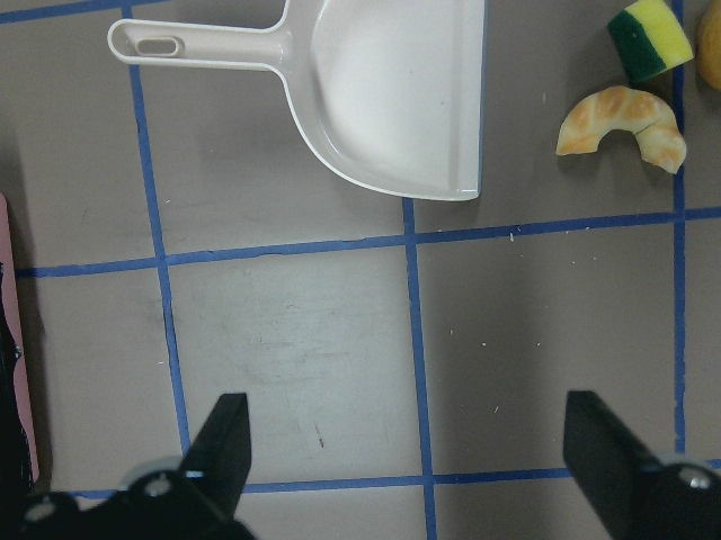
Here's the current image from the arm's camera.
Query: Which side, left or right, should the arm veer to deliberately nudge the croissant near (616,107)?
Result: Right
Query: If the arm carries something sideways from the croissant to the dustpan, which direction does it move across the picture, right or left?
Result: Left
